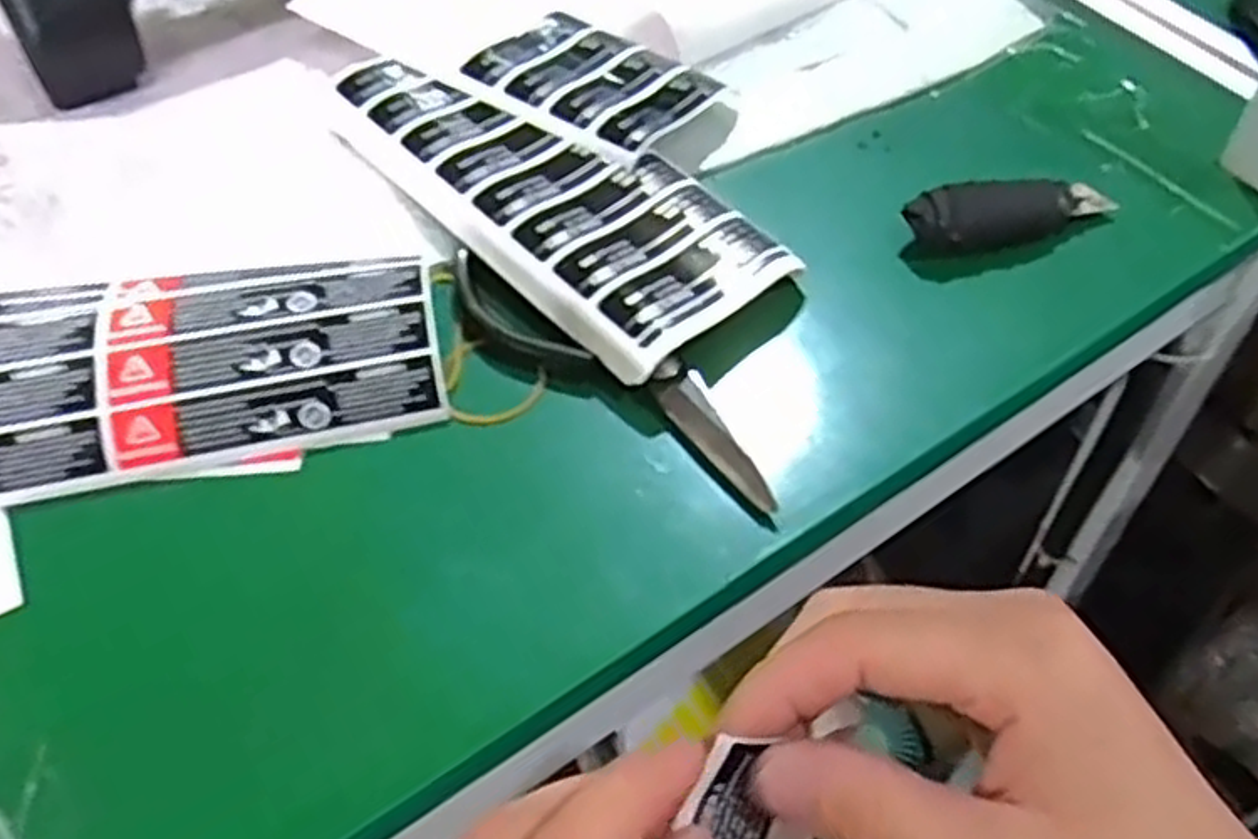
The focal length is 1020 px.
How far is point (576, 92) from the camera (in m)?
0.494
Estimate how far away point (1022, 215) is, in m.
0.440
